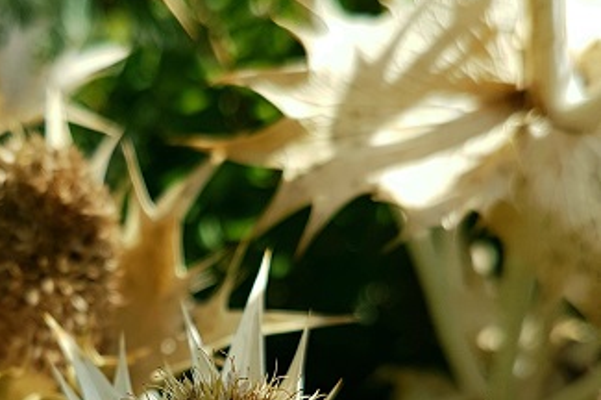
> Give the 3D distance separating the spiky flower head at (41, 252) and the spot at pixel (365, 360). Give it in centimetres.
4.4
> Let me know the depth of the spiky flower head at (41, 252). Give it in centimetres.
20.9
> Depth reading at the spot at pixel (137, 273)? Give it in centimetres.
21.9
> Can you tell how far the spot at pixel (404, 117) is from the camera? Give it in centimetres.
19.3
